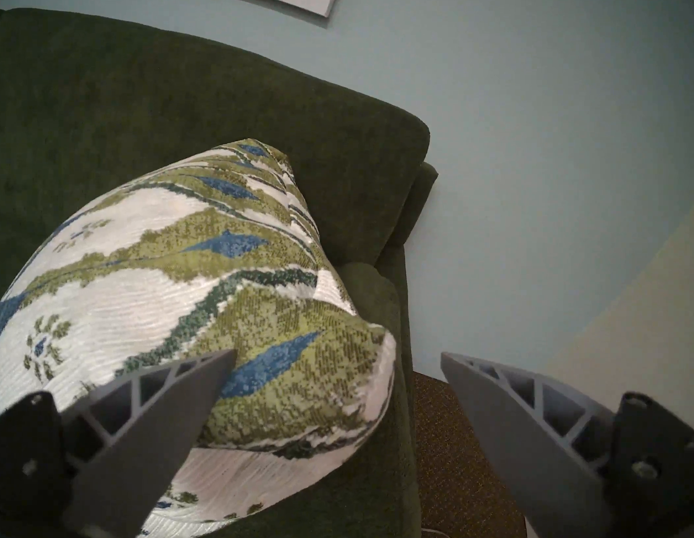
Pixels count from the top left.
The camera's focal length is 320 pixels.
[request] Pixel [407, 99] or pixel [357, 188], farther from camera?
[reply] pixel [407, 99]
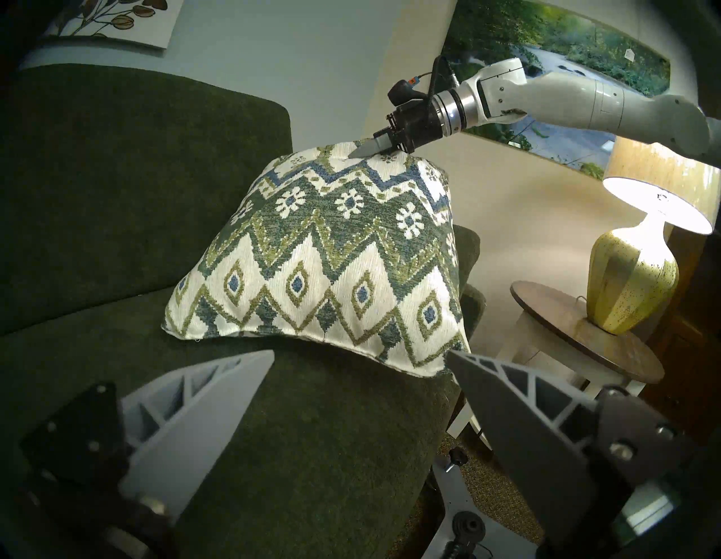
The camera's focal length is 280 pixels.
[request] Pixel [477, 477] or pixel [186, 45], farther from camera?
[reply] pixel [477, 477]
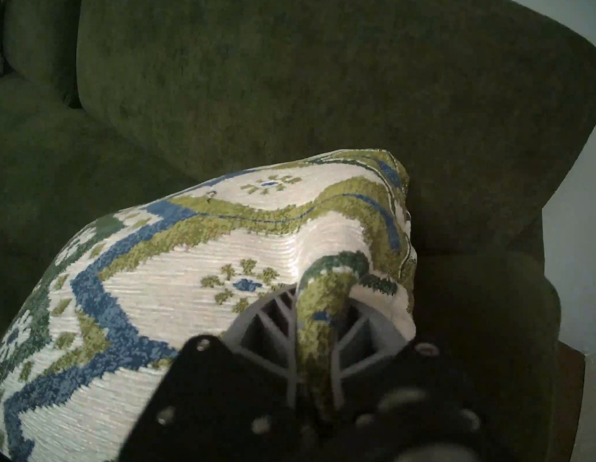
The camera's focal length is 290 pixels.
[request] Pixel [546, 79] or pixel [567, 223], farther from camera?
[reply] pixel [567, 223]
